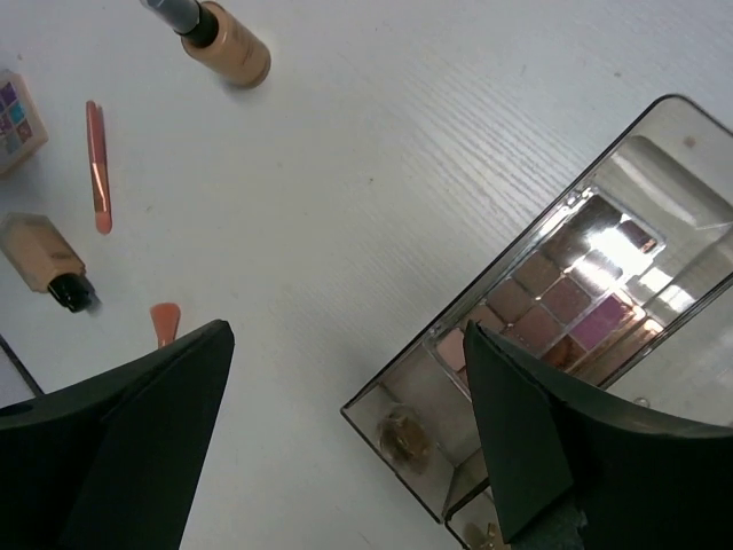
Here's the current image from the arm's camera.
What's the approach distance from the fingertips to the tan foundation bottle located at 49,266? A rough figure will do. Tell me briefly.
Estimated 0.15 m.
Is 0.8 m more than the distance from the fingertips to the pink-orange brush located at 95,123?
Yes
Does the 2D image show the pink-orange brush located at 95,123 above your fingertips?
Yes.
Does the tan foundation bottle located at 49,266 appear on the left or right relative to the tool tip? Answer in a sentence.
Pretty sure it's left.
